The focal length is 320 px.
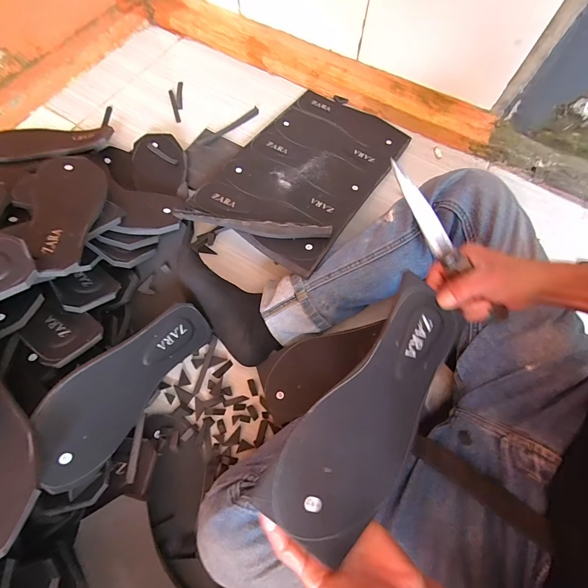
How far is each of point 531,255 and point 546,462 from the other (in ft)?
0.79

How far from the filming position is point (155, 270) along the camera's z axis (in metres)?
0.53

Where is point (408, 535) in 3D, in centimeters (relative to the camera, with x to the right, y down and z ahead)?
(11.8, 24.9, 33.0)

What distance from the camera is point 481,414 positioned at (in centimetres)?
38.0

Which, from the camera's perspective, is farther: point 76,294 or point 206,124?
point 206,124

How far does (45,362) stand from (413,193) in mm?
464

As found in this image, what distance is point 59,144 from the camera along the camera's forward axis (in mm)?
626

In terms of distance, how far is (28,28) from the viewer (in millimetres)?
665

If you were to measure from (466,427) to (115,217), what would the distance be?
575mm

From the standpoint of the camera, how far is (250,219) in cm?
53.6

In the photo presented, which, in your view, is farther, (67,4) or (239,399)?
(67,4)

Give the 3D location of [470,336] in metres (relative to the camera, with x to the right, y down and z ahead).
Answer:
(0.229, 0.056, 0.415)

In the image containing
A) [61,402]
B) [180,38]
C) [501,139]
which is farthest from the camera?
[180,38]

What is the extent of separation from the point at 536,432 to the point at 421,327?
6.79 inches

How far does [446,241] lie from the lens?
32.4 centimetres

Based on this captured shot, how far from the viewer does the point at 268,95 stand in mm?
733

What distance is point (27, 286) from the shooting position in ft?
1.25

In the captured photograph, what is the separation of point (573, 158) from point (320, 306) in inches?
23.92

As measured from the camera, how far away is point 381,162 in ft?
2.06

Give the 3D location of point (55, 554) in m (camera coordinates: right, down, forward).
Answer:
(-0.275, 0.300, 0.369)

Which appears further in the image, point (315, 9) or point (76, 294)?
point (315, 9)

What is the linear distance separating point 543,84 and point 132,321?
824 mm

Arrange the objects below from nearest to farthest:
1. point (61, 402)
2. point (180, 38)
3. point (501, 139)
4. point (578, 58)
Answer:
1. point (61, 402)
2. point (578, 58)
3. point (501, 139)
4. point (180, 38)
